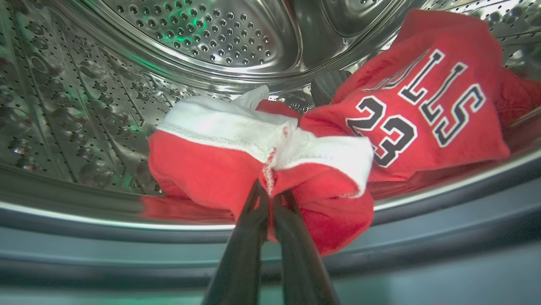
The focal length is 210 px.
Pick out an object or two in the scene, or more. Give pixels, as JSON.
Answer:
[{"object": "steel drum", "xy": [84, 105]}, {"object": "red clothes", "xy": [422, 119]}]

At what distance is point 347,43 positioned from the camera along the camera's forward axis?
28.9 cm

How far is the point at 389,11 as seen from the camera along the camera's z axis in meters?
0.252
